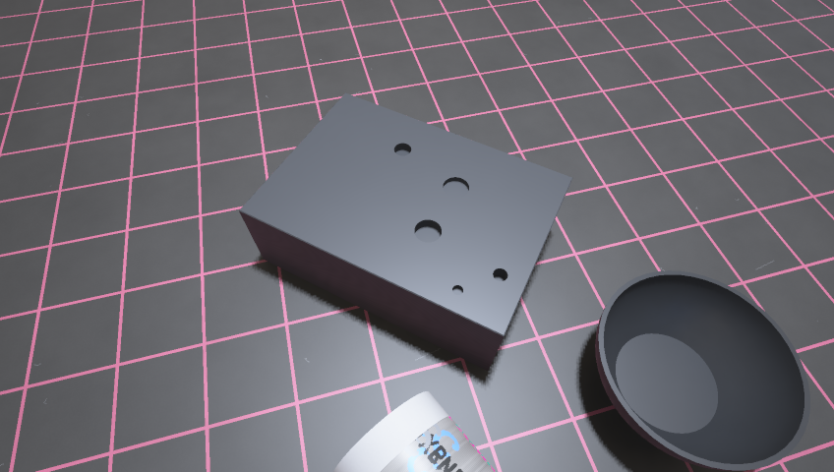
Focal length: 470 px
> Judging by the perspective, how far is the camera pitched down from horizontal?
57 deg
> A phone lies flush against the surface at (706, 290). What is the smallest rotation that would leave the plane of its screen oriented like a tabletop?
78 deg
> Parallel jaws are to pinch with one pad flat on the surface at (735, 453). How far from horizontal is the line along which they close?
26 deg
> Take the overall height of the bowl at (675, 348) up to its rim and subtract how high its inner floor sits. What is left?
4 centimeters
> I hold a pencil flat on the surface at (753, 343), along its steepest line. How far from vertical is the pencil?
23 deg
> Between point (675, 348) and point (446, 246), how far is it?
15 centimeters
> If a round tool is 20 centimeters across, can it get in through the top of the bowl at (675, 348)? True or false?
false
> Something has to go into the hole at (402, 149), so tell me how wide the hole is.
1 centimeter
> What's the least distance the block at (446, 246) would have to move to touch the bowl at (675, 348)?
4 centimeters
